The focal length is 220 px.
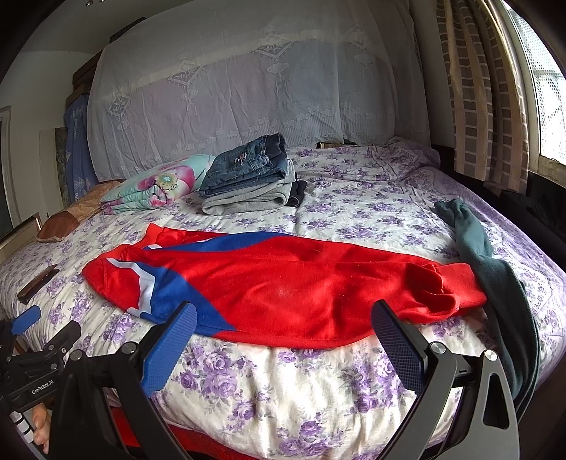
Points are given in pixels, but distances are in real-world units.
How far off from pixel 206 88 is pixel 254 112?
28.3cm

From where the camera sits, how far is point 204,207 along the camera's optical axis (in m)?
0.54

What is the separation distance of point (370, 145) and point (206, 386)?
3.156ft

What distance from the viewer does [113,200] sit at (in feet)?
2.21

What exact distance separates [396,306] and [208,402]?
0.21 m

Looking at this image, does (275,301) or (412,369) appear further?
(275,301)

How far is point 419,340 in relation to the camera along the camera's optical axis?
69 millimetres

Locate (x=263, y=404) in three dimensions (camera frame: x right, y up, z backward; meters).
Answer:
(-0.017, -0.133, -0.141)

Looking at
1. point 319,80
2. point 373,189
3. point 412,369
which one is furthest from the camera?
point 319,80

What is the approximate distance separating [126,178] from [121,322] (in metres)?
1.18

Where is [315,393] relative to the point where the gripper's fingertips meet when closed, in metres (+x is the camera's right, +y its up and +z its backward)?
(0.024, -0.090, -0.019)

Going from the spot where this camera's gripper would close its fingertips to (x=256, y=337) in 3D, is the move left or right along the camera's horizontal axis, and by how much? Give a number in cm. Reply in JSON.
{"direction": "left", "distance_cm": 2.8}

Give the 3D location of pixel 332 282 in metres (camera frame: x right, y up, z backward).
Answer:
(0.060, -0.052, -0.267)

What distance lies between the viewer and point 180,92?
0.79 meters

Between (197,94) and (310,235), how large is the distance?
0.93 metres

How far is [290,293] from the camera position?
0.824 ft

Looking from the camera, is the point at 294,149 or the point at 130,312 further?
the point at 294,149

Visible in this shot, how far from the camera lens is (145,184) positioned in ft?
2.07

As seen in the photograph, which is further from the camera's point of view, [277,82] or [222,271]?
[277,82]

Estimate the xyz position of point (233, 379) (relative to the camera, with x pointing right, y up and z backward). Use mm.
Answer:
(-46, -122, -162)

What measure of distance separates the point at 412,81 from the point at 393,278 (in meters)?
1.00

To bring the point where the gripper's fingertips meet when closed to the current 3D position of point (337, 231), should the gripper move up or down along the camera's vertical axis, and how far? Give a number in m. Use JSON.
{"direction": "up", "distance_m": 0.056}

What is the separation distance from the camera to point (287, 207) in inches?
21.57

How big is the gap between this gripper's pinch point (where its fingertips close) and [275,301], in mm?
117

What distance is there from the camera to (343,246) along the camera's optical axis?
0.32 meters

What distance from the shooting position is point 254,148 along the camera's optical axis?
0.55m

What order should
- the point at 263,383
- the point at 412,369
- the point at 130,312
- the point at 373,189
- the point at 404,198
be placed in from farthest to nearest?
1. the point at 373,189
2. the point at 404,198
3. the point at 130,312
4. the point at 263,383
5. the point at 412,369
